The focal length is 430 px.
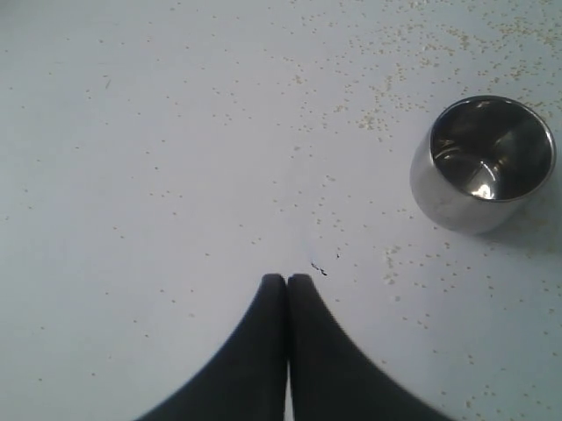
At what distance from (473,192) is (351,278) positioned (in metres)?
0.106

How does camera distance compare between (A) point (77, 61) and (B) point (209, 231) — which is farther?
(A) point (77, 61)

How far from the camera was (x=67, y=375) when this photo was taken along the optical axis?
0.303 meters

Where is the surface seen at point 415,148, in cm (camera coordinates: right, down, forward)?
(10.4, -3.3, 33.4)

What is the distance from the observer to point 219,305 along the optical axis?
309 millimetres

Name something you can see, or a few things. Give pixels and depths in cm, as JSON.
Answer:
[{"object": "cup", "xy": [483, 161], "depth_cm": 30.6}]

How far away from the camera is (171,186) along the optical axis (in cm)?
34.8

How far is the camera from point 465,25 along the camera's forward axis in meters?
0.365

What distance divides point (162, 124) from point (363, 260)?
0.202 meters

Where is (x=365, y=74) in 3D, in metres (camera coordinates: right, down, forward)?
(0.071, -0.098, 0.363)

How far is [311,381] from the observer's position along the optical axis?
2.74 inches

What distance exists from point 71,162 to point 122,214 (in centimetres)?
7.1

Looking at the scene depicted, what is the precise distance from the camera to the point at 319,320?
3.54 inches

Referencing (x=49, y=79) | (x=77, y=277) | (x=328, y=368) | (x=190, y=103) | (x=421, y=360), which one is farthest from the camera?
(x=49, y=79)

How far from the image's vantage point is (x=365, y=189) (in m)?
0.328

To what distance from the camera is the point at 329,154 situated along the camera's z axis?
341mm

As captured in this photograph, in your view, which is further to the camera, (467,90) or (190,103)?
(190,103)

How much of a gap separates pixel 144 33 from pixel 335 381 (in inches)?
16.19
